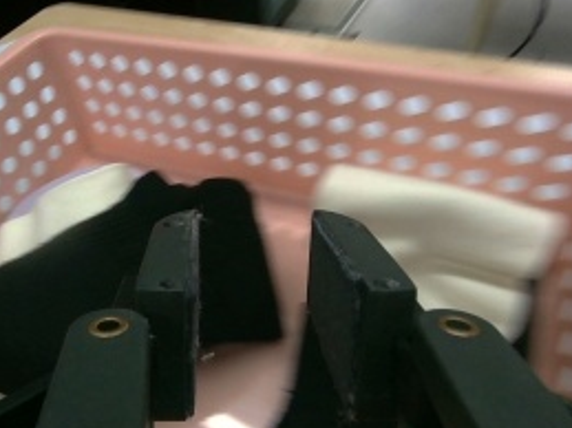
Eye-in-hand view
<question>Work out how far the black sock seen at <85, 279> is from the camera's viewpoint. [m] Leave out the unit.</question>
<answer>0.172</answer>
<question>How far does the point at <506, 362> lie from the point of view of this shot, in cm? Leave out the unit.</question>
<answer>6.6</answer>
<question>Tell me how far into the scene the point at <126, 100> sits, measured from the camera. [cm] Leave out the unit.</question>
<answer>26.3</answer>
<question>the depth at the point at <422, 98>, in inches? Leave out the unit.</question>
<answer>8.1</answer>
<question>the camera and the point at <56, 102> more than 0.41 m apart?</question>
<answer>No</answer>
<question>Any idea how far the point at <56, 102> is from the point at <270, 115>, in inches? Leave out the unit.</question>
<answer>5.1</answer>
